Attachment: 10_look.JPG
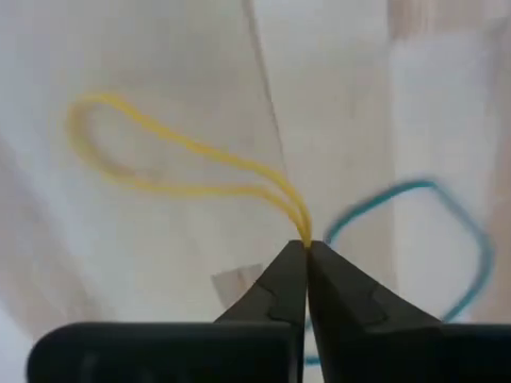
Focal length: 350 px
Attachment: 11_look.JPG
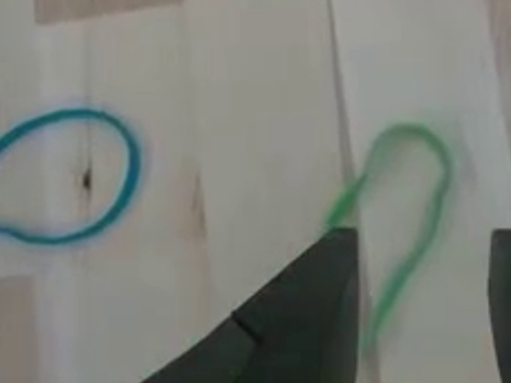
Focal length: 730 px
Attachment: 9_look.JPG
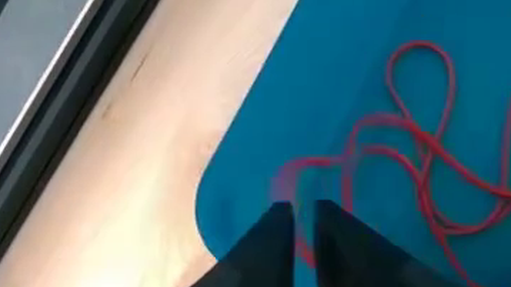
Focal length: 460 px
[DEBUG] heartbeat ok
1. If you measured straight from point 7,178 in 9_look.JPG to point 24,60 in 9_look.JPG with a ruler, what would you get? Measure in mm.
1458 mm
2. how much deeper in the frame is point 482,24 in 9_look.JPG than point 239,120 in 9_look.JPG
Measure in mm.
It's 41 mm deeper.
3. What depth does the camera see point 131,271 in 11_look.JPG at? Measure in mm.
That's 216 mm.
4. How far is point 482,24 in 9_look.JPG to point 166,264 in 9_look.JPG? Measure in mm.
About 167 mm, straight-line.
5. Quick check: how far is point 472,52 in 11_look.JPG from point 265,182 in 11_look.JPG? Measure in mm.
roughly 70 mm
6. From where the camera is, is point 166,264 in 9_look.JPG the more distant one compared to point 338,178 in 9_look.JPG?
yes
